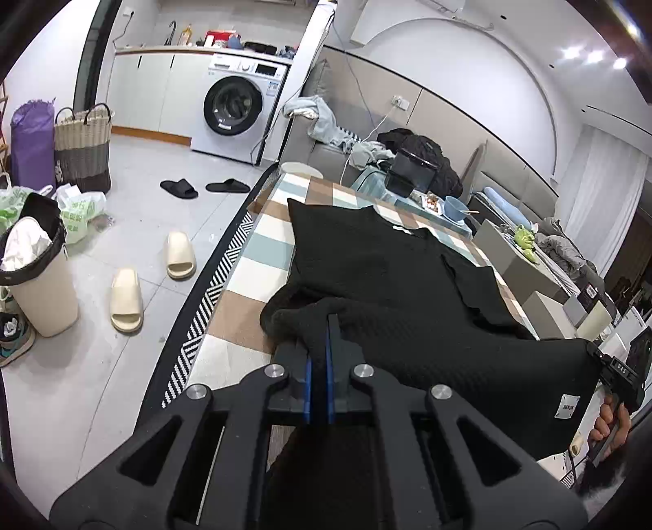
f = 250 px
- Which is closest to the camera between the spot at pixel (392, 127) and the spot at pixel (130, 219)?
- The spot at pixel (130, 219).
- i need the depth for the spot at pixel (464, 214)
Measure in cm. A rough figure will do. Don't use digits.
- One hundred thirty-four centimetres.
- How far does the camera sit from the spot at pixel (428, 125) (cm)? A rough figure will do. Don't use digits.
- Two hundred sixty-five centimetres.
